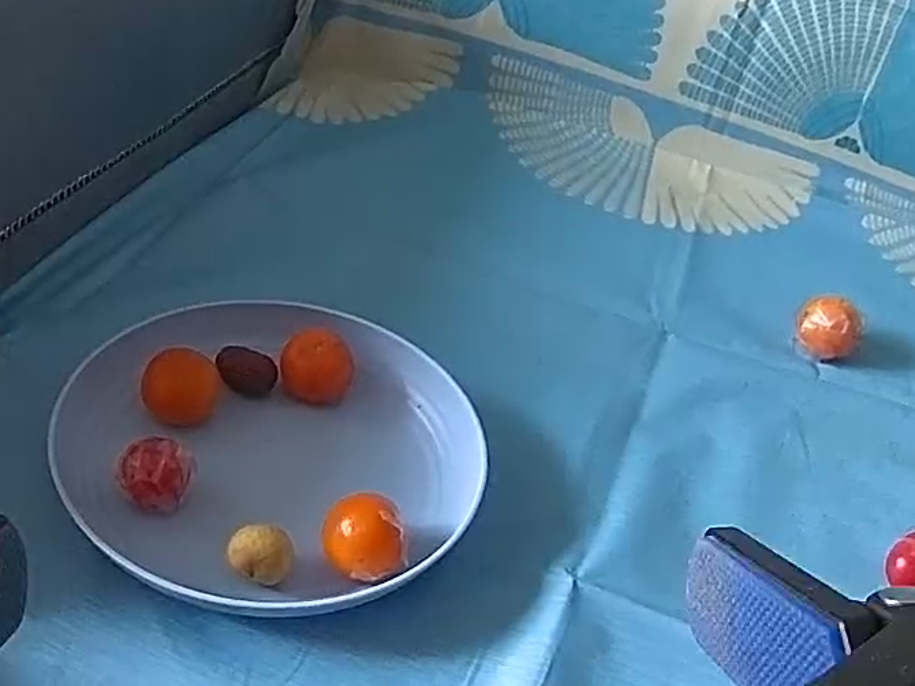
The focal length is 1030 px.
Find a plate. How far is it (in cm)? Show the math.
Location: (272, 457)
Edges: (49, 458), (486, 458)
Size in the image = 486 − 49 = 437 px
Real size ≈ 19.8 cm
Distance from the camera = focal length × real size ÷ size in the image = 1030 × 19.8 ÷ 437 = 46.7 cm
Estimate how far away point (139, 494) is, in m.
0.431
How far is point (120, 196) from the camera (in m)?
0.643
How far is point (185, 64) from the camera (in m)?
0.683
